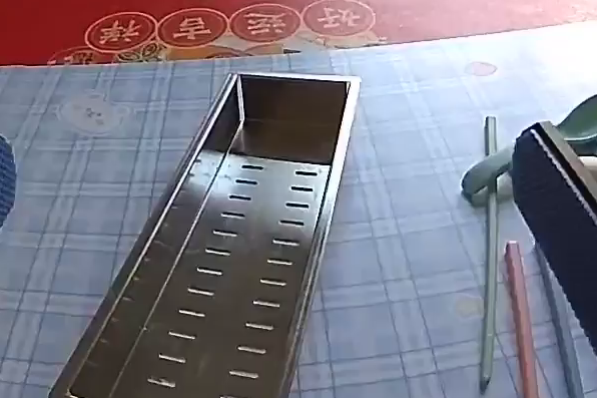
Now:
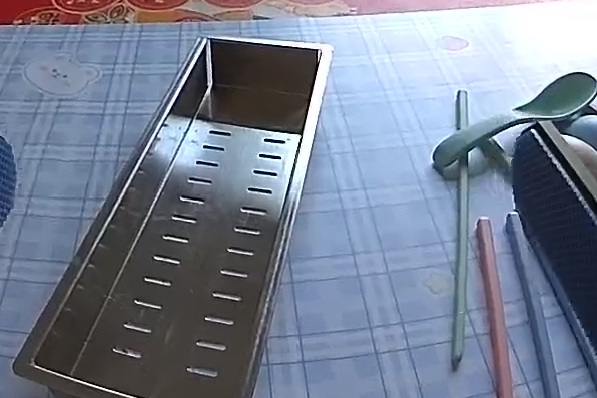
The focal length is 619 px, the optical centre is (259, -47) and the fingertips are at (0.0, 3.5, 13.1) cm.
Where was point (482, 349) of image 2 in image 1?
[510, 371]
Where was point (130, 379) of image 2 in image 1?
out of view
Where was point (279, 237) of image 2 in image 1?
[310, 266]
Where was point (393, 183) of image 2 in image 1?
[423, 211]
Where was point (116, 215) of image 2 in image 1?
[151, 249]
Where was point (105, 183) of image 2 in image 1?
[140, 219]
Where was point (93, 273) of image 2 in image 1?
[128, 306]
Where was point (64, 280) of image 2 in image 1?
[99, 313]
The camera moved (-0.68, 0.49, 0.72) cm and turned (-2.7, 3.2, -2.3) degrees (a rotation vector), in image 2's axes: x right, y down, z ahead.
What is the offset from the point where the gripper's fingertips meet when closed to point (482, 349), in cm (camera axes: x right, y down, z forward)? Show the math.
In image 1: (510, 371)
Lens distortion: too large to triangulate
Depth by eye ≈ 23.9 cm
Right of the camera ≈ 10.8 cm
Down from the camera ≈ 19.1 cm
From the fingertips = (right, down, depth) - fingertips = (10.8, 19.1, 23.9) - (0.0, 3.5, 13.1) = (10.8, 15.6, 10.8) cm
If I closed now, would that point be between the fingertips? no
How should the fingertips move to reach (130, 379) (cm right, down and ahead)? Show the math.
In image 1: out of view, so can't triangulate
Depth by eye ≈ 23.0 cm
Right of the camera ≈ -5.9 cm
Down from the camera ≈ 19.5 cm
From the fingertips = (right, down, depth) - fingertips = (-5.9, 19.5, 23.0) - (0.0, 3.5, 13.1) = (-5.9, 16.0, 9.9) cm
If I closed now, would that point be between the fingertips? no
